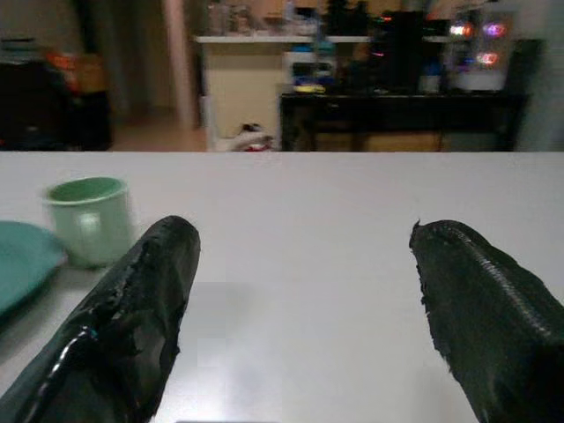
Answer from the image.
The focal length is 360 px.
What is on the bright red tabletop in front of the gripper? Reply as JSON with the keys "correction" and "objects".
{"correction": "The tabletop is white, not bright red.", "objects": ["green mug", "teal round dish"]}
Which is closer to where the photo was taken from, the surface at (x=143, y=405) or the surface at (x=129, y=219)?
The surface at (x=143, y=405)
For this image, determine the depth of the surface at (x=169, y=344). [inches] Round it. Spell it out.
Three inches
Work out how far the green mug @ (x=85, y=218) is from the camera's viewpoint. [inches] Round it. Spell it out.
Fifteen inches
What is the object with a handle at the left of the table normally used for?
It is normally used for drinking hot drinks such as coffee or tea.
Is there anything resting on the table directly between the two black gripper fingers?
No, that area is empty.
